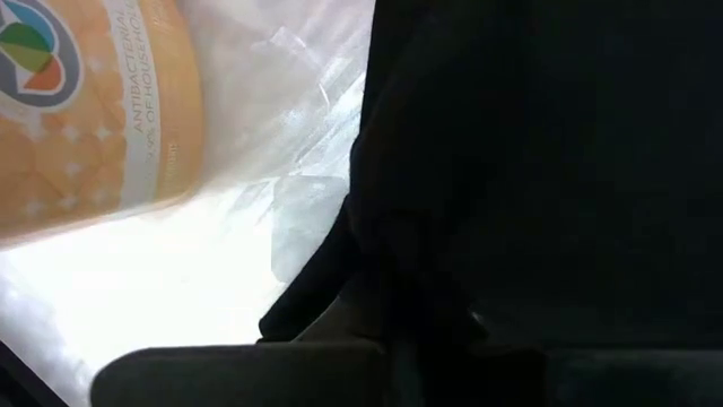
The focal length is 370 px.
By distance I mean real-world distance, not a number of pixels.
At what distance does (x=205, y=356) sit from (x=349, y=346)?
14 millimetres

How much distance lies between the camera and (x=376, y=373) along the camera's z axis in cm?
3.6

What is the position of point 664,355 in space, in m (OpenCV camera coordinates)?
(0.029, 0.014, 0.035)

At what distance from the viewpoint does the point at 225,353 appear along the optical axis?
35mm

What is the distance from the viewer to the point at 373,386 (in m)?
0.036

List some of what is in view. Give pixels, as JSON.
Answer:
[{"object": "orange bottle", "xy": [90, 102]}]

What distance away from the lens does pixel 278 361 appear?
0.116ft

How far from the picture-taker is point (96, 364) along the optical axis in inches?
5.91

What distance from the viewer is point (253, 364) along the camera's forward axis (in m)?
0.035

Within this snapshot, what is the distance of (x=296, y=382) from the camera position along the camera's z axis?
3.6 centimetres

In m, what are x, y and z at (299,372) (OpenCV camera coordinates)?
(-0.006, 0.016, 0.036)

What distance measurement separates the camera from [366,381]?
1.41 inches
